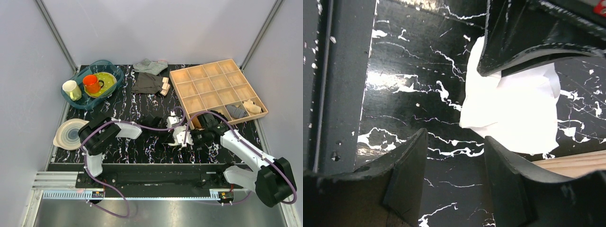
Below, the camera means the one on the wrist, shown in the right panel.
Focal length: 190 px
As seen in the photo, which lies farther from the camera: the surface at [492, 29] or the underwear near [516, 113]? The underwear near [516, 113], I'd say.
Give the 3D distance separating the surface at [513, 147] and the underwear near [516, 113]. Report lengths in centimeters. Around 4.0 cm, point to point.
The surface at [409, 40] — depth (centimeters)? Depth: 18.1 cm.
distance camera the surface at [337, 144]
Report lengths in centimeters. Estimated at 20.3 cm.
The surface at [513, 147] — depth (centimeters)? Its depth is about 21.8 cm.
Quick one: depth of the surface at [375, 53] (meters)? About 0.177 m.
